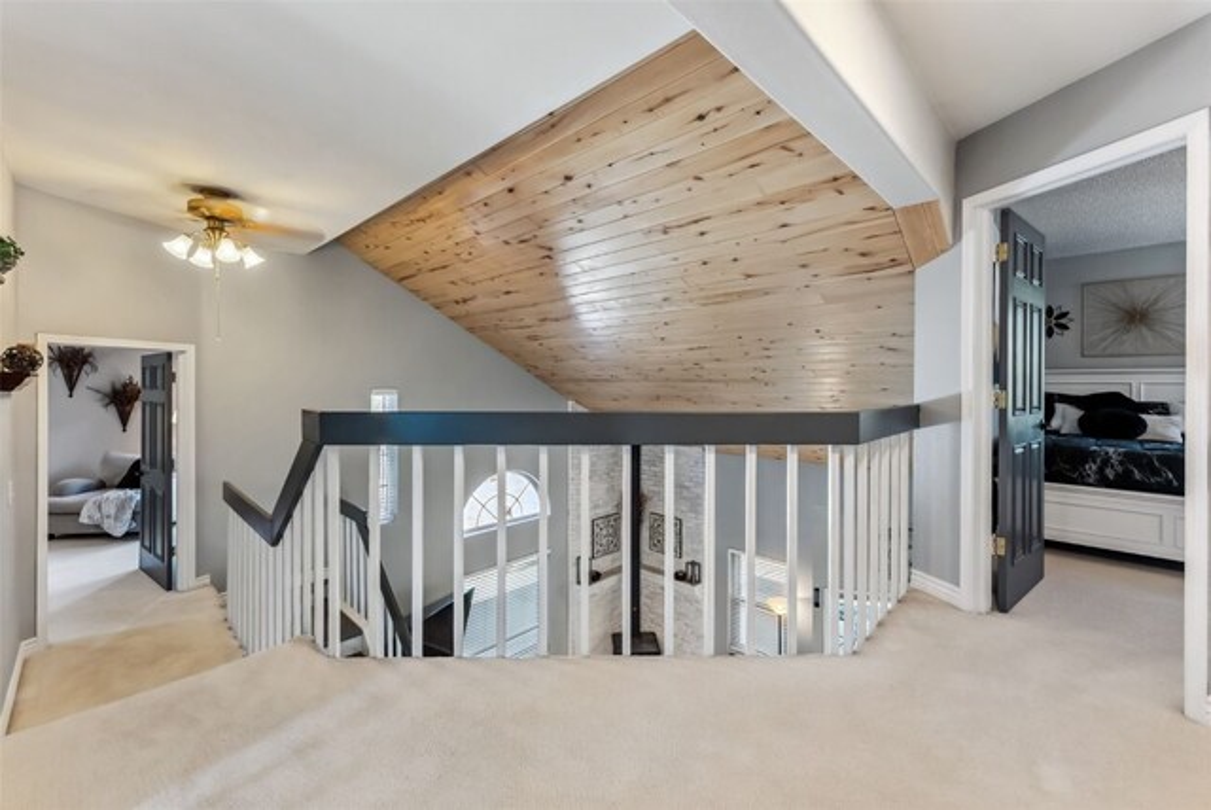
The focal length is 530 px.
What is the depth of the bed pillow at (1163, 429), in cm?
376.4
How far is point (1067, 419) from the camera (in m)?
4.23
